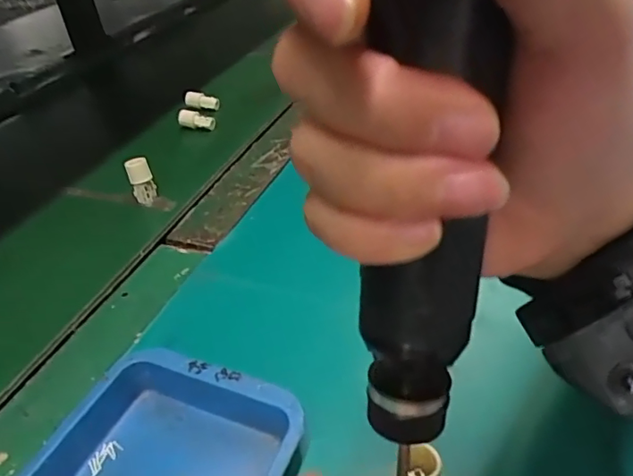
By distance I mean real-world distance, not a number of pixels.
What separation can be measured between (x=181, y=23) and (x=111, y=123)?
26.7 centimetres

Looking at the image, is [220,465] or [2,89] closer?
[220,465]

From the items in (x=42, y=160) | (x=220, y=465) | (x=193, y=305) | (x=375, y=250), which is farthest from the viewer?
(x=42, y=160)

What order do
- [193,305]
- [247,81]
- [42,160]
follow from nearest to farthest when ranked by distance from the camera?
[193,305] < [247,81] < [42,160]

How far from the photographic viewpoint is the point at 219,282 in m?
0.399

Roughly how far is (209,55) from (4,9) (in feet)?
5.405

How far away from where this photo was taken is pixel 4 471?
0.291m

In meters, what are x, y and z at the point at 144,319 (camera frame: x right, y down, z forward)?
(-0.120, 0.057, 0.378)

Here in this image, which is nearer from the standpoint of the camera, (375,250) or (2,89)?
(375,250)

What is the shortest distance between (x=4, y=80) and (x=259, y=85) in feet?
1.191

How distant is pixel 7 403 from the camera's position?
33.2cm

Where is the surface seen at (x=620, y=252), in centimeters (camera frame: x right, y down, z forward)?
(9.4, 0.5, 16.9)

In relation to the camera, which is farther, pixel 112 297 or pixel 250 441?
pixel 112 297

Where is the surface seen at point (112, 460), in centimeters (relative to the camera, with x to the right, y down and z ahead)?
(-10.9, 11.9, 29.1)

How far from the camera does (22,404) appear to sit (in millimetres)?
325

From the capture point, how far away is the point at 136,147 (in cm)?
60.7

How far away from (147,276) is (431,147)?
33.7 centimetres

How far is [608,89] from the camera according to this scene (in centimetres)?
12.2

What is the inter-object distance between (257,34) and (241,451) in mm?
1021

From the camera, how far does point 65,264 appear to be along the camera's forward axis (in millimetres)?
479

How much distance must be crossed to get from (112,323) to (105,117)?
57.4 cm

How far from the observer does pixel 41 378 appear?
33.9 centimetres

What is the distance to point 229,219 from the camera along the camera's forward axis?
1.504 ft
